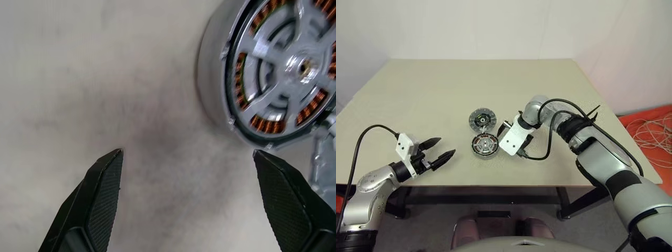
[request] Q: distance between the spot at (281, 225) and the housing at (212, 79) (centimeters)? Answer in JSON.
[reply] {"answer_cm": 7.0}
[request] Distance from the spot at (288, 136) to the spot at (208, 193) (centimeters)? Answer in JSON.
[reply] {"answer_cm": 6.3}
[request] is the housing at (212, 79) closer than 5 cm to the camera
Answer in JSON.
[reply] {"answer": false}
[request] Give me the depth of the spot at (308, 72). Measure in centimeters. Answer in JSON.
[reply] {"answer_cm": 11.1}
